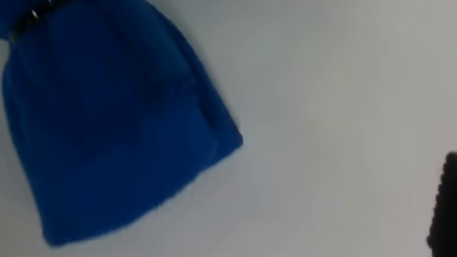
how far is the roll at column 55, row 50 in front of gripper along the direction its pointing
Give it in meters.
0.085
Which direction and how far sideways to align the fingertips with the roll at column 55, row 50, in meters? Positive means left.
0.037
